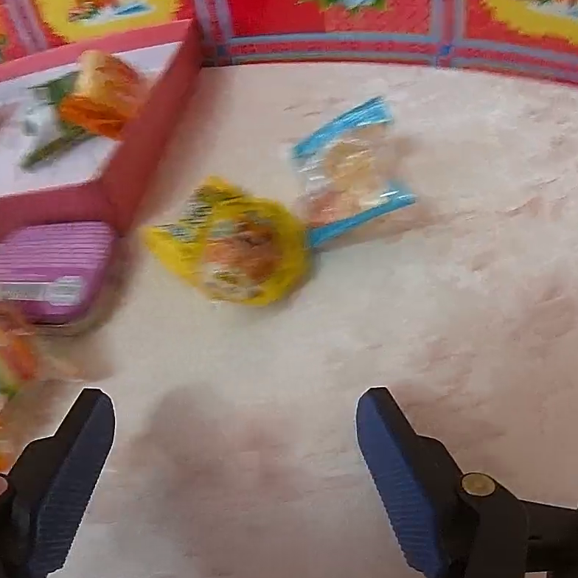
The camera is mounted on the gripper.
Question: With pixel x increasing to the right, is the image centre's x minus the purple tin at column 52, row 270's x-coordinate positive or negative?
Answer: positive

Question: In a copy of this image mirrored left-to-right, is the blue-edged pack at column 343, row 163 to the right or left of the yellow packet at column 237, row 246?
Answer: left

Question: Which way, left or right in the camera view, would the blue-edged pack at column 343, row 163 need to slide to close the horizontal gap with the yellow packet at column 237, row 246?
Answer: left

